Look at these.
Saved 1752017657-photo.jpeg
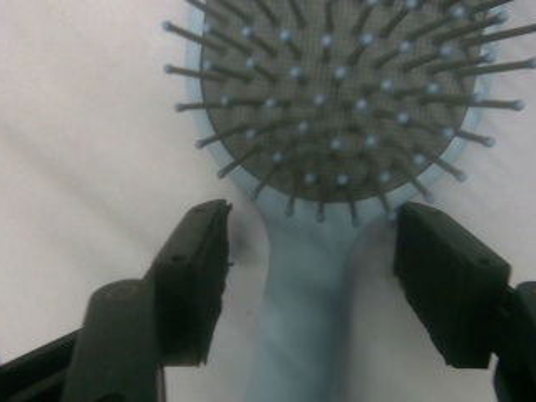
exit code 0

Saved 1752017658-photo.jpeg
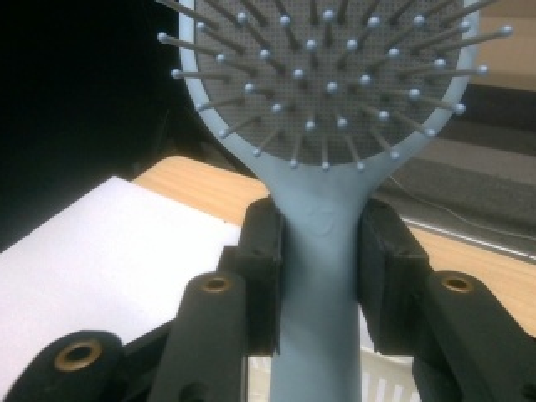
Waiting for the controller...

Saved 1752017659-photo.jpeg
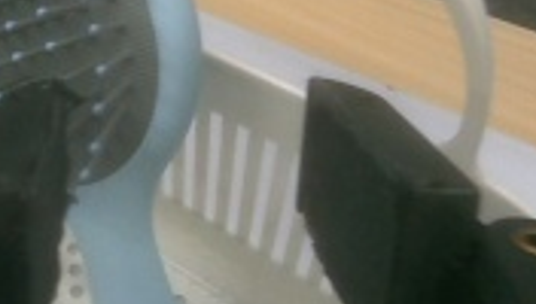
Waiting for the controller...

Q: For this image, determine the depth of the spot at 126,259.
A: Approx. 138mm
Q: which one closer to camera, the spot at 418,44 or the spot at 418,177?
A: The spot at 418,177
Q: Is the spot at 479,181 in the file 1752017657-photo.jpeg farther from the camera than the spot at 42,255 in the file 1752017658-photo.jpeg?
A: No
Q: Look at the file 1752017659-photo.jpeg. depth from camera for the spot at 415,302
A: Approx. 81mm
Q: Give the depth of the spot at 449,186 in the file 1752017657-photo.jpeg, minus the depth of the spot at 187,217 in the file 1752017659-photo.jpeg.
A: -110mm
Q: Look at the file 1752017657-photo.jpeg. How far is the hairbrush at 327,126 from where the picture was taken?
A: Approx. 85mm
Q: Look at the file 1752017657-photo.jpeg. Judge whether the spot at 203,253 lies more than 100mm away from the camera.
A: No
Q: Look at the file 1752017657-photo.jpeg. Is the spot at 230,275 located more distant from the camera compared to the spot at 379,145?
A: Yes
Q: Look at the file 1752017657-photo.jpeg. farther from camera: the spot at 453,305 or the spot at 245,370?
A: The spot at 245,370
